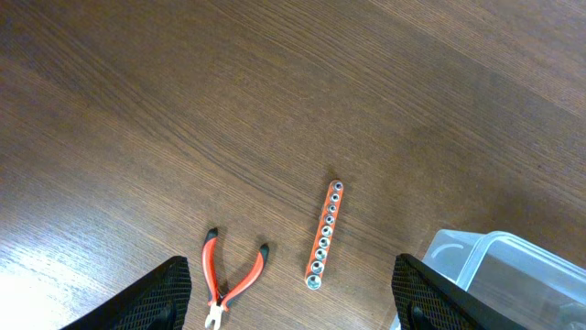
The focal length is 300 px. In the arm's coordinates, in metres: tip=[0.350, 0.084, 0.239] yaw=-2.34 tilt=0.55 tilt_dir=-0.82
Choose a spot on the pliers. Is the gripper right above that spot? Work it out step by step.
Pliers: at (218, 302)
Where the gripper would land: (285, 215)
Offset right in the picture ≈ -0.072 m
Offset up in the picture ≈ -0.095 m
Picture right, in the arm's axes = (cos(yaw), sin(yaw)) = (cos(-2.34), sin(-2.34)) = (-0.696, -0.718)
Picture up, in the arm's axes = (-sin(yaw), cos(yaw)) = (0.718, -0.696)
Move = offset right · picture right + offset up · picture up = -0.072 · (-0.696, -0.718) + (-0.095) · (0.718, -0.696) = (-0.018, 0.118) m
New position = tip + move = (0.350, 0.084) + (-0.018, 0.118) = (0.332, 0.202) m
Distance to move = √((-0.018)² + 0.118²) = 0.119 m
Lined up (within 0.02 m)? 0.119 ≥ 0.02, so no
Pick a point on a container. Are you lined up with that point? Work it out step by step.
Container: at (517, 278)
Where the gripper would land: (285, 215)
Offset right in the picture ≈ 0.276 m
Offset up in the picture ≈ -0.072 m
Picture right, in the arm's axes = (cos(yaw), sin(yaw)) = (cos(-2.34), sin(-2.34)) = (-0.696, -0.718)
Picture up, in the arm's axes = (-sin(yaw), cos(yaw)) = (0.718, -0.696)
Move = offset right · picture right + offset up · picture up = 0.276 · (-0.696, -0.718) + (-0.072) · (0.718, -0.696) = (-0.244, -0.148) m
New position = tip + move = (0.350, 0.084) + (-0.244, -0.148) = (0.106, -0.064) m
Distance to move = √((-0.244)² + (-0.148)²) = 0.285 m
Lined up (within 0.02 m)? 0.285 ≥ 0.02, so no
